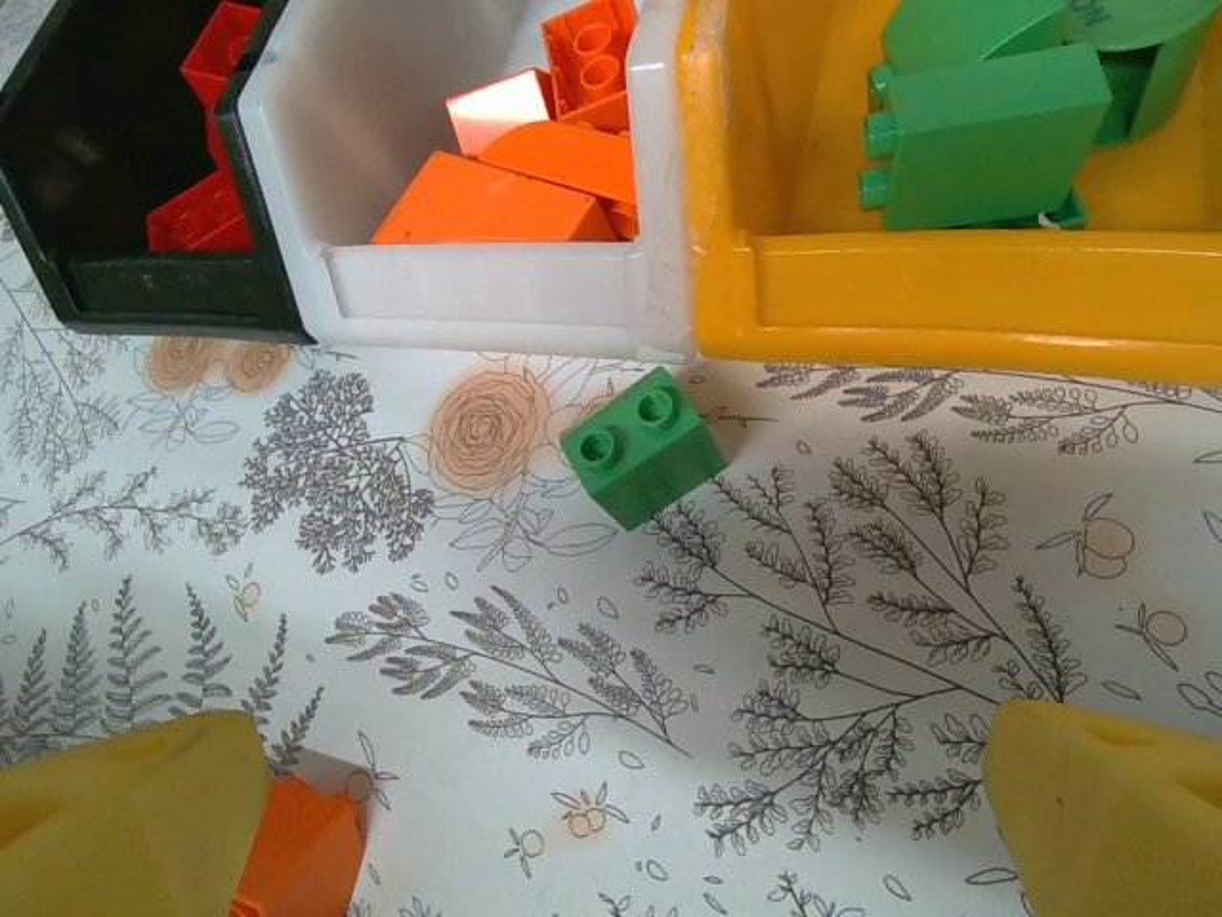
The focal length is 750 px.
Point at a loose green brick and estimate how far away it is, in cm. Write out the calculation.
Pixel: (644, 449)
Edges: (585, 490), (698, 412)
Apparent span = √((698 - 585)² + (490 - 412)²) = 137 px
Physical span ≈ 3.2 cm
Distance from the camera = focal length × physical span / apparent span = 750 × 3.2 / 137 = 17.5 cm
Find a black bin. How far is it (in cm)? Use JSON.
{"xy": [174, 295], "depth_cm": 24.3}
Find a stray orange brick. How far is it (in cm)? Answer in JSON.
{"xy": [296, 849], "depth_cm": 17.3}
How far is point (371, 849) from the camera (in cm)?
18.8
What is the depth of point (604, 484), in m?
0.173
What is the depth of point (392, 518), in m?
0.225
